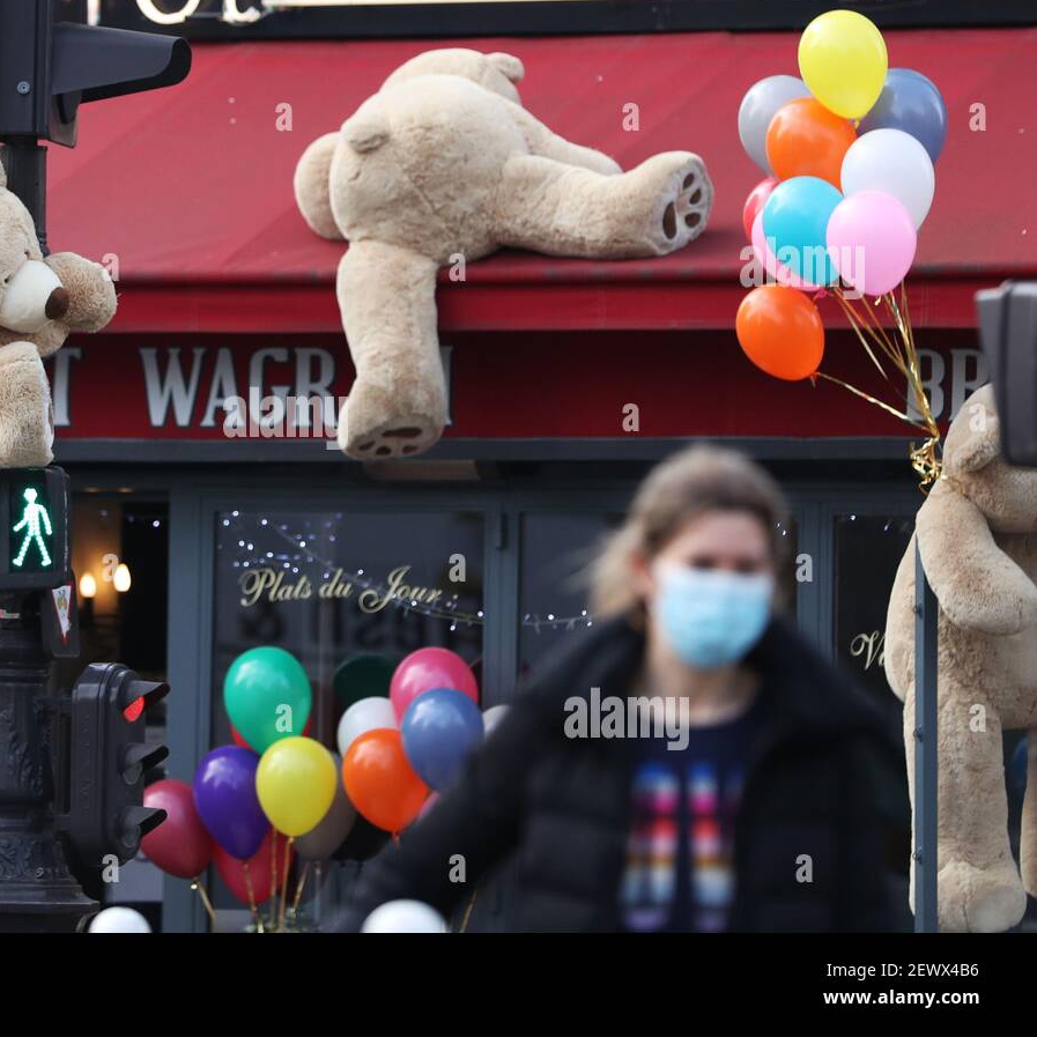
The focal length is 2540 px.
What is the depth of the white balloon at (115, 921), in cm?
704.3
